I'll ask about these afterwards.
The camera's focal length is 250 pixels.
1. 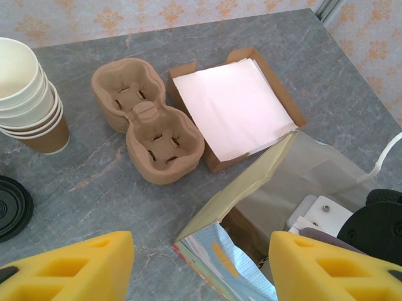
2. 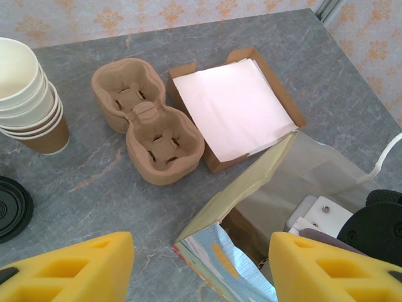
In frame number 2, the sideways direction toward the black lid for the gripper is left.
